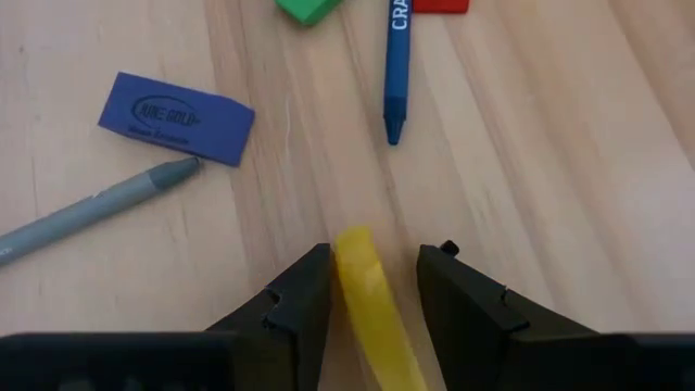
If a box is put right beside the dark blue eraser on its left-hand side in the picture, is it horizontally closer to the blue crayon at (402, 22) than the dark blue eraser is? No.
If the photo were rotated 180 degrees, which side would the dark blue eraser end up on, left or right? Right.
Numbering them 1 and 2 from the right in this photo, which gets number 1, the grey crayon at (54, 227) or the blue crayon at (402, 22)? The blue crayon.
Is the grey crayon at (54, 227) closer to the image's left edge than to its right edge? Yes.
